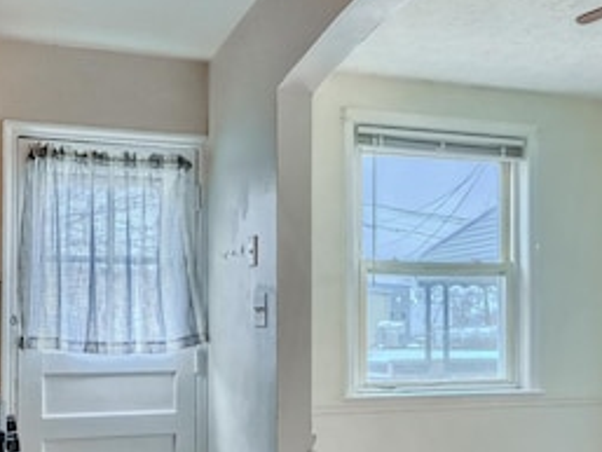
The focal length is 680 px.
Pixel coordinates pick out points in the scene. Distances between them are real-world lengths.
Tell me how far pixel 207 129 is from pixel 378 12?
138cm

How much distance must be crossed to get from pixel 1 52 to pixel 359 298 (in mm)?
2063

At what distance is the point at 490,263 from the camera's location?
389cm

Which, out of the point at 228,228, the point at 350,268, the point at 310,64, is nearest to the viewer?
the point at 310,64

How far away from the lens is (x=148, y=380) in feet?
10.2

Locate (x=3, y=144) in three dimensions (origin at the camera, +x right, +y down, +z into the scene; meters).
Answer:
(-1.34, -0.36, 2.95)

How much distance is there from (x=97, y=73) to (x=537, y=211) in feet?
8.07

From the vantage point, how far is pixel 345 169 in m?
3.57

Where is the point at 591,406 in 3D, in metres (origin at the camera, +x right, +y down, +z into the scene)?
(1.61, 1.04, 3.98)

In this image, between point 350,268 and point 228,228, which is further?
point 350,268

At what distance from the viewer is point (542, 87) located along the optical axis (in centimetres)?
399

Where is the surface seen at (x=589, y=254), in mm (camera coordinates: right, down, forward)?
(1587, 190, 4086)

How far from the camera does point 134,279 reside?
3.08m

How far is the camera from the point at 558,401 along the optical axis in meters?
3.89

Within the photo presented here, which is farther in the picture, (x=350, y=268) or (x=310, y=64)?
(x=350, y=268)

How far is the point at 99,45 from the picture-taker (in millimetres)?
3111

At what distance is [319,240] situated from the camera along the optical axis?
11.4 ft

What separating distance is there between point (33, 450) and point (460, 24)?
2.64m

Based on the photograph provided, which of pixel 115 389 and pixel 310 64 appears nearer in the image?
pixel 310 64

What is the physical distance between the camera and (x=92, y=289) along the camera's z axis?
9.85 ft

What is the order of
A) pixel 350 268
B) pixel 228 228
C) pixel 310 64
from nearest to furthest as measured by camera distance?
pixel 310 64 < pixel 228 228 < pixel 350 268

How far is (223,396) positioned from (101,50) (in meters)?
1.68

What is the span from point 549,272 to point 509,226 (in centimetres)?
34
